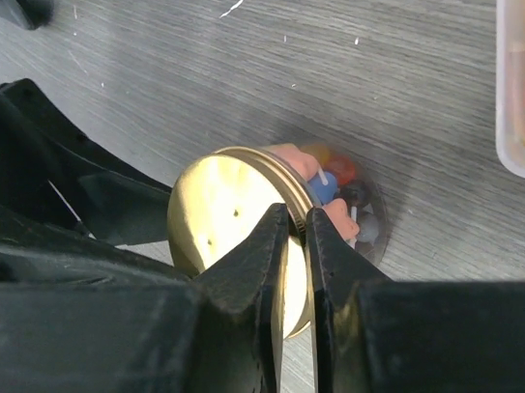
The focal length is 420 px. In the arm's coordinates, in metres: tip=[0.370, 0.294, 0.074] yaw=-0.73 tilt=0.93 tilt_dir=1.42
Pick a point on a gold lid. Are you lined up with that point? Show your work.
Gold lid: at (237, 181)
Spot straight below the gripper: (378, 188)
Error right in the picture ~ -0.028 m
Error up in the picture ~ 0.011 m
Picture right, in the arm's axes = (cos(yaw), sin(yaw)) = (cos(-0.73), sin(-0.73)) = (0.745, -0.667)
Picture up, in the arm's axes = (-sin(yaw), cos(yaw)) = (0.667, 0.745)
Move = error right * picture right + error up * picture up = -0.028 * (0.745, -0.667) + 0.011 * (0.667, 0.745) = (-0.014, 0.027) m
New position = tip + move = (0.370, 0.294) + (-0.014, 0.027) = (0.356, 0.321) m
Distance to move = sqrt((-0.014)**2 + 0.027**2) = 0.030 m
Lined up (within 0.02 m)? 0.030 >= 0.02, so no
